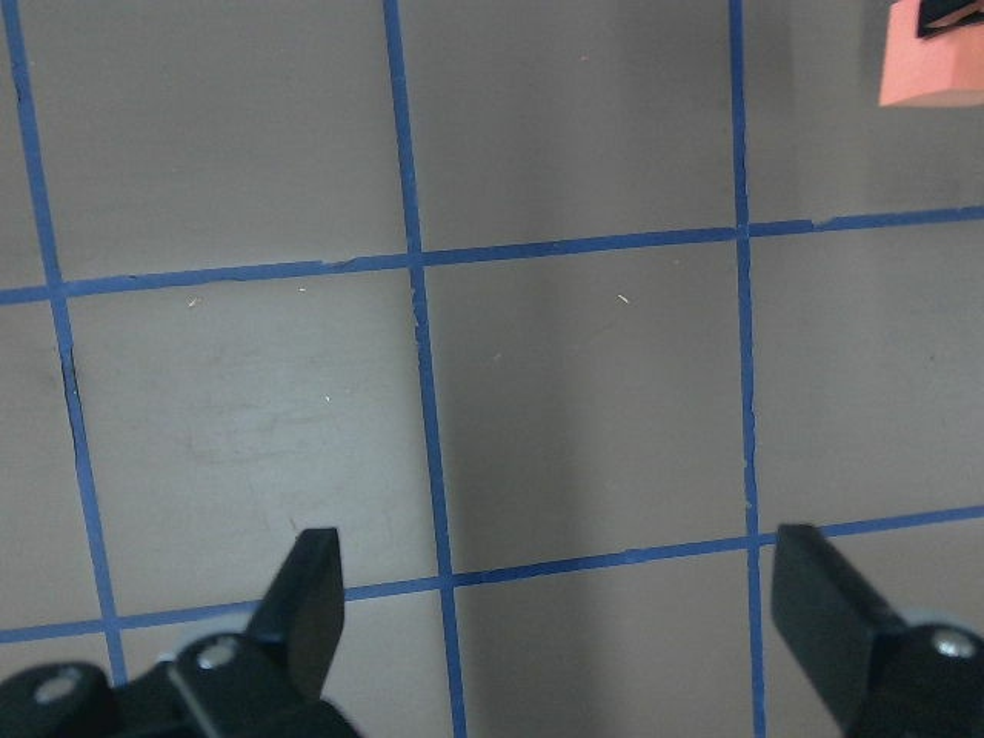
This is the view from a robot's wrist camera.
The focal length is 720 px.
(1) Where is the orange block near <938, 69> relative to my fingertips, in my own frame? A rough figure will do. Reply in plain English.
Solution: It needs 19cm to the right, 14cm up and 22cm forward.
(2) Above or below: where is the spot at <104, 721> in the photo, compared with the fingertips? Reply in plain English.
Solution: In the photo, the spot at <104, 721> is below the fingertips.
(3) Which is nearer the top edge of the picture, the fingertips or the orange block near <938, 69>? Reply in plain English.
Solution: The orange block near <938, 69> is closer to the top edge than the fingertips.
